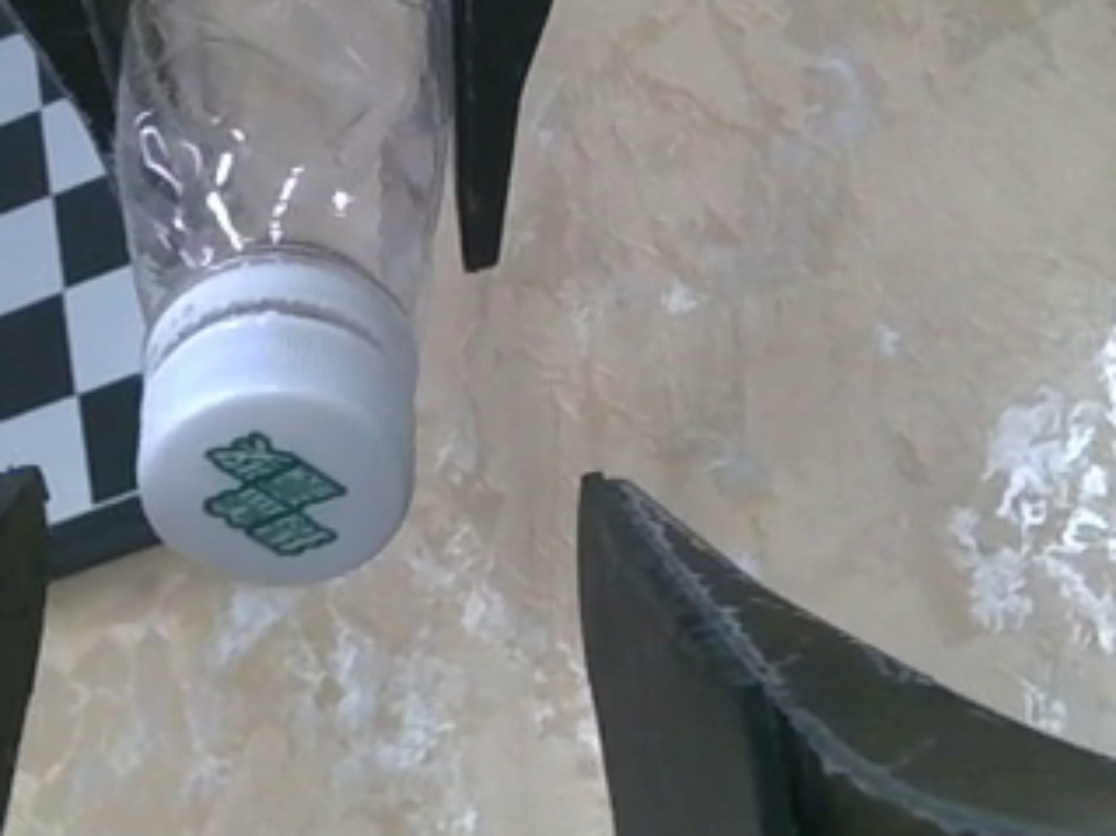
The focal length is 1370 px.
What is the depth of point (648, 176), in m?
0.39
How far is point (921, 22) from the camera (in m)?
0.38
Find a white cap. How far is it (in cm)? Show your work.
Pixel: (278, 365)
Edges: (269, 582), (285, 257)
Apparent size = sqrt((285 - 269)^2 + (582 - 257)^2) = 325 px
Real size ≈ 3.5 cm
Distance = focal length * real size / apparent size = 1370 * 3.5 / 325 = 14.8 cm
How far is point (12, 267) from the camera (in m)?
0.42
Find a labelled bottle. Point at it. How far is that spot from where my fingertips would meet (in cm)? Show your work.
Where the fingertips would meet: at (307, 516), depth ≈ 14.8 cm
Labelled bottle: at (278, 159), depth ≈ 16.4 cm
Forward = object depth - fingertip depth = 16.4 - 14.8 = 1.6 cm
Right of the fingertips ≈ -0.4 cm
Down from the fingertips ≈ -4.0 cm
Distance = sqrt(forward^2 + right^2 + down^2) = sqrt(1.6^2 + (-0.4)^2 + (-4.0)^2) = 4.3 cm
